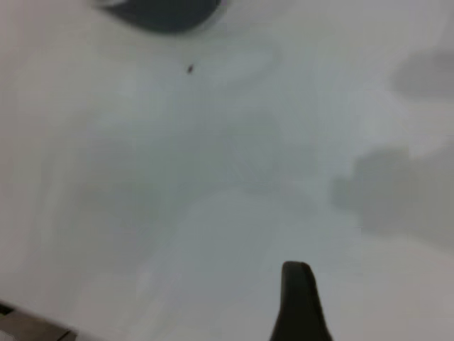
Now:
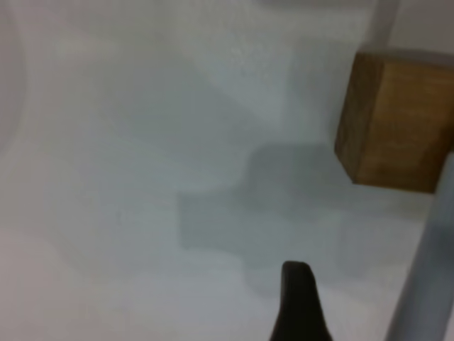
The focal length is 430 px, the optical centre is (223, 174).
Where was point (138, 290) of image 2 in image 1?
[335, 96]
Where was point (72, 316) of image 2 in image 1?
[295, 115]
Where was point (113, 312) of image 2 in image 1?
[318, 112]
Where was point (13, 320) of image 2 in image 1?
[261, 118]
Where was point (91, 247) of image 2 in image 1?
[312, 70]
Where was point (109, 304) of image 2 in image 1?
[317, 106]
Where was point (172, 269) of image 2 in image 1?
[357, 82]
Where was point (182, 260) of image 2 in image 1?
[363, 76]
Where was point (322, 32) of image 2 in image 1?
out of view
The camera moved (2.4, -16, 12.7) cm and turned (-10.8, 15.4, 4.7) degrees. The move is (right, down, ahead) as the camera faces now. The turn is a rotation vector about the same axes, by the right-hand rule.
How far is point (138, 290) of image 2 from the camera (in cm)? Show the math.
In image 1: (335, 96)
Lens distortion: small
Corrected for the turn = (335, 96) rotated by (10.8, -15.4, -4.7) degrees = (209, 7)
Shift in y = 7 - 290 = -283 px
Pixels from centre = 7 - 174 = -167 px
Depth = (focal length * move down - pixels from centre * move ahead) / shift = (430 * (-16) - (-167) * 12.7) / (-283) = (-6880 - (-2120.9)) / (-283) = -4759.1 / (-283) = 16.8 cm
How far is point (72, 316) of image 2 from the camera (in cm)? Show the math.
In image 1: (295, 115)
Lens distortion: small
Corrected for the turn = (295, 115) rotated by (10.8, -15.4, -4.7) degrees = (170, 28)
Shift in y = 28 - 316 = -288 px
Pixels from centre = 28 - 174 = -146 px
Depth = (focal length * move down - pixels from centre * move ahead) / shift = (430 * (-16) - (-146) * 12.7) / (-288) = (-6880 - (-1854.2)) / (-288) = -5025.8 / (-288) = 17.5 cm
